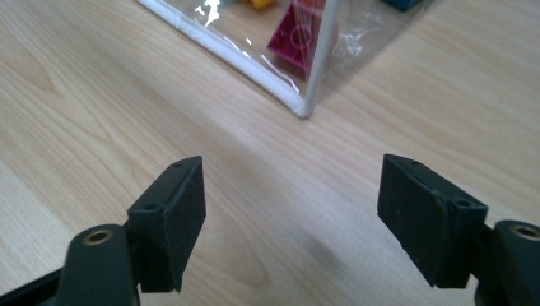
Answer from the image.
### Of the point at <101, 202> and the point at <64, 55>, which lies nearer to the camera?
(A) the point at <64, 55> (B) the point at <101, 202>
(B)

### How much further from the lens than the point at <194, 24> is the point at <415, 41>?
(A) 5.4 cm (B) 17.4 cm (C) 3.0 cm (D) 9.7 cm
(C)

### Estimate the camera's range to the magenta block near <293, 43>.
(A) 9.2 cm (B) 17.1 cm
(B)

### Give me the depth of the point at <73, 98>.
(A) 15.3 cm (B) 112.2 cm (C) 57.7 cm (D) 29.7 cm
(A)

